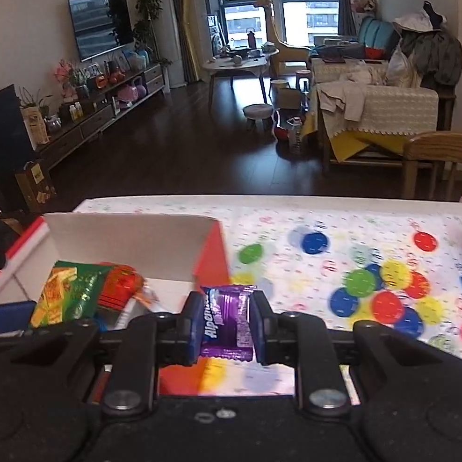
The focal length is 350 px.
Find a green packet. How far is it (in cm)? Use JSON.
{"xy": [71, 288], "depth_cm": 21.3}
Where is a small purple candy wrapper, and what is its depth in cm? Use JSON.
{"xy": [227, 339], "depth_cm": 12.4}
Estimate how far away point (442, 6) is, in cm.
154.2
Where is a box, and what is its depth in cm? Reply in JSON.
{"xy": [178, 253], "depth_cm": 44.2}
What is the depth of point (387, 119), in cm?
172.0
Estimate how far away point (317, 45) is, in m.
3.828
